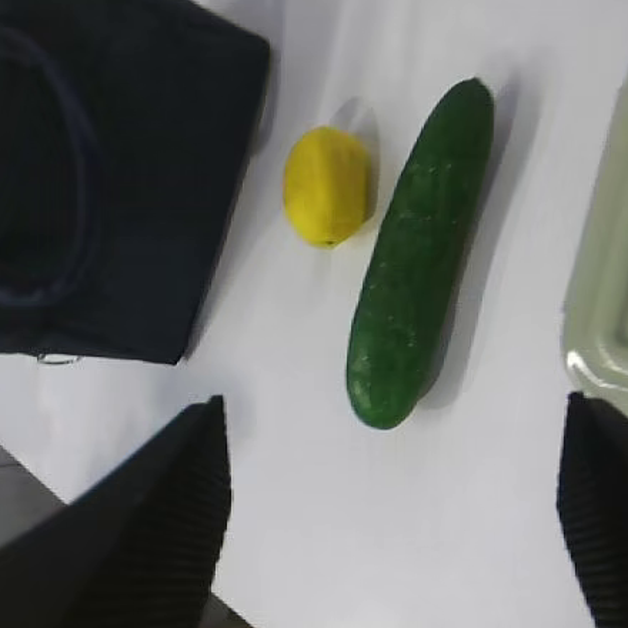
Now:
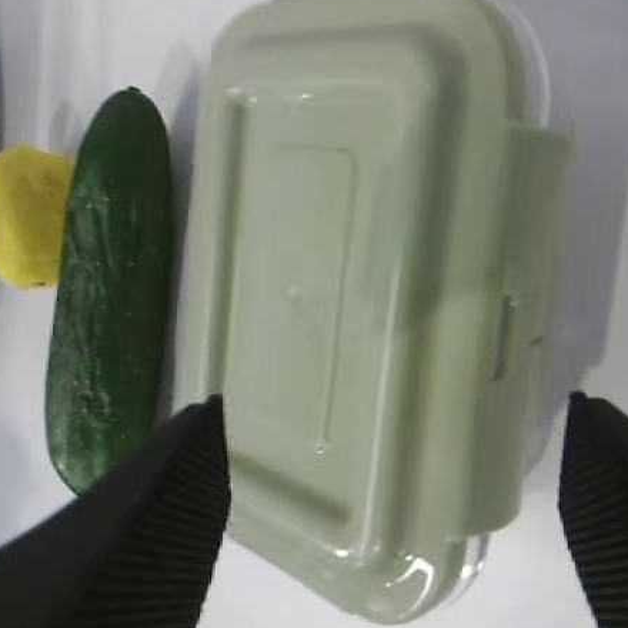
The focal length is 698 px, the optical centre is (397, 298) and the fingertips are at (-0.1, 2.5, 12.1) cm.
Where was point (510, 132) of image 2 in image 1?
out of view
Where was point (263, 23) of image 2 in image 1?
out of view
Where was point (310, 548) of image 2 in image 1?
out of view
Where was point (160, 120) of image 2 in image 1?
[493, 108]
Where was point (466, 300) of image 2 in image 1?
out of view
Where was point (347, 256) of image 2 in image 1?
out of view
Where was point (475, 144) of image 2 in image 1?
out of view
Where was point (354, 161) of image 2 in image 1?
out of view
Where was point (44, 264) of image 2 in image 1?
[341, 226]
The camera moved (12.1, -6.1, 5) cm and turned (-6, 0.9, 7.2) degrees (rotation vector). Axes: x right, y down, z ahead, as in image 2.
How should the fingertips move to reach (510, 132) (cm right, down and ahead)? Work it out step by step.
Same point in image 1: out of view, so can't triangulate
Depth by eye ≈ 13.7 cm
Right of the camera = (x - centre x) * depth / focal length = (510 - 397) * 13.7 / 698 = 2.2 cm
Down from the camera = (y - centre y) * depth / focal length = (132 - 298) * 13.7 / 698 = -3.3 cm
From the fingertips = (right, down, depth) - fingertips = (2.2, -3.3, 13.7) - (-0.1, 2.5, 12.1) = (2.3, -5.8, 1.6) cm
Between the fingers? no
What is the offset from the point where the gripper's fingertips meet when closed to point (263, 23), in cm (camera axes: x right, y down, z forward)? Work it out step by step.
Same point in image 1: out of view, so can't triangulate
Depth by eye ≈ 17.5 cm
Right of the camera = (x - centre x) * depth / focal length = (263 - 397) * 17.5 / 698 = -3.4 cm
Down from the camera = (y - centre y) * depth / focal length = (23 - 298) * 17.5 / 698 = -6.9 cm
From the fingertips = (right, down, depth) - fingertips = (-3.4, -6.9, 17.5) - (-0.1, 2.5, 12.1) = (-3.3, -9.4, 5.4) cm
Between the fingers? no
